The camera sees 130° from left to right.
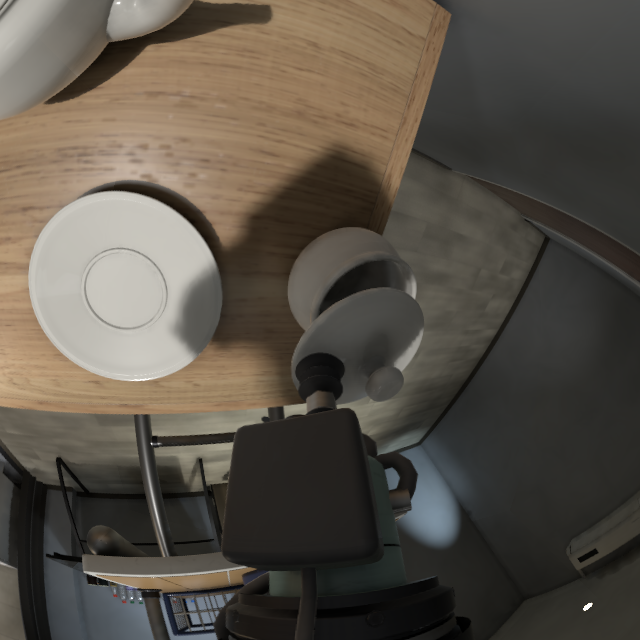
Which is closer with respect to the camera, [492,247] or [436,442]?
[492,247]

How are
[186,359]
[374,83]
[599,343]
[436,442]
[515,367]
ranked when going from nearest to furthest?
[374,83]
[186,359]
[599,343]
[515,367]
[436,442]

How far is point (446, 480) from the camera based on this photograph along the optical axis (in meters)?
2.646

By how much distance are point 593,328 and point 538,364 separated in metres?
0.592

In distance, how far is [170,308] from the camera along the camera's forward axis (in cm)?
18.7

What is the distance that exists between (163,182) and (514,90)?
1.329ft

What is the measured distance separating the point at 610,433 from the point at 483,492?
1.457 meters

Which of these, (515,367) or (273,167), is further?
(515,367)

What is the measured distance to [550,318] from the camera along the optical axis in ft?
5.837

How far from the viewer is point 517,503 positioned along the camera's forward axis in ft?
5.909

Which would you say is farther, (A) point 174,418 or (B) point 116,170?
(A) point 174,418

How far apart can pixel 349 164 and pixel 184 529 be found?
101.37 inches

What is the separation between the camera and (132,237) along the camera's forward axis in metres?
0.146

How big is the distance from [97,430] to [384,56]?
1934 millimetres

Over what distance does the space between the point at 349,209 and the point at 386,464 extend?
0.180 m

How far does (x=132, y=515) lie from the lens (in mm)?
1548

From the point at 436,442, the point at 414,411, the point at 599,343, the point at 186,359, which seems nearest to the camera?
the point at 186,359

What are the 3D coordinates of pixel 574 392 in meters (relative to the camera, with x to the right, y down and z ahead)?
(2.024, 0.577, 1.533)

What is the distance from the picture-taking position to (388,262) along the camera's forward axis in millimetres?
213

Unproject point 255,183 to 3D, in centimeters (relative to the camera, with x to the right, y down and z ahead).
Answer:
(-4.3, -9.1, 16.8)

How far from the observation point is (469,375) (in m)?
2.533

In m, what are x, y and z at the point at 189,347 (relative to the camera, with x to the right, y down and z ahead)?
(-0.101, 0.021, 0.200)

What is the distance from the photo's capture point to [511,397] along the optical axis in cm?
208.5
